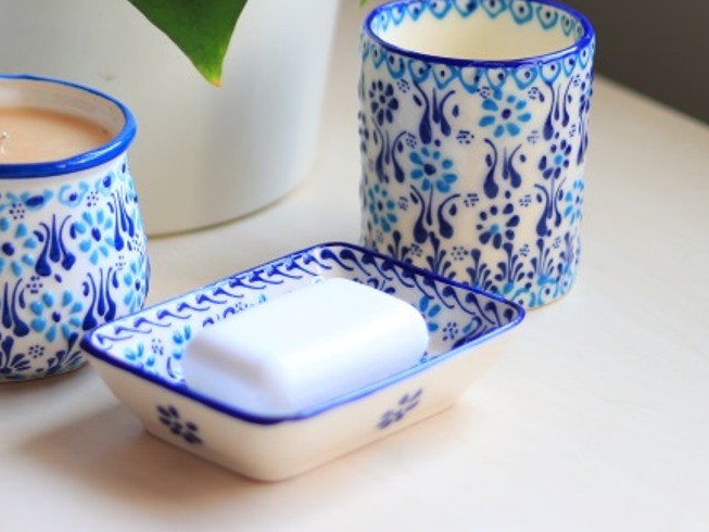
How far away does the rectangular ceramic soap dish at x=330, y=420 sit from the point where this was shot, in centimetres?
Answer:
Around 77.7 cm.
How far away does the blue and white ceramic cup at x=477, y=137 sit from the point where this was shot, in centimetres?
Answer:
Around 87.2 cm.
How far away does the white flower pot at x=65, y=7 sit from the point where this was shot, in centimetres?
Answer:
Around 91.7 cm.
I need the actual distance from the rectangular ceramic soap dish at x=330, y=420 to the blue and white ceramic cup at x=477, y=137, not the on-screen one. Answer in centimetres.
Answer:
Around 13.8 cm, point to point.
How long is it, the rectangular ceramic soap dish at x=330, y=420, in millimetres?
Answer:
128 mm.
